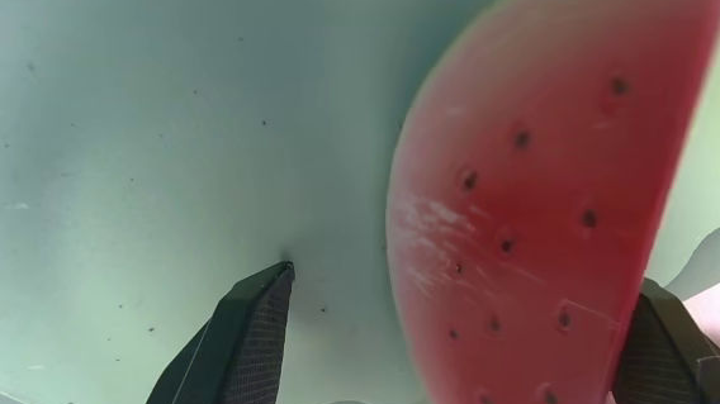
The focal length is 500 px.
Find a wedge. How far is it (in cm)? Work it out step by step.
Pixel: (520, 199)
Edge pixels: (398, 146), (658, 227)
Apparent span = sqrt((658 - 398)^2 + (227 - 146)^2) = 272 px
Real span ≈ 5.4 cm
Distance = focal length * real span / apparent span = 500 * 5.4 / 272 = 9.9 cm
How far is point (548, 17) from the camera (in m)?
0.082
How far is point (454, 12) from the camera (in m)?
0.120
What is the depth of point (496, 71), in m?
0.089
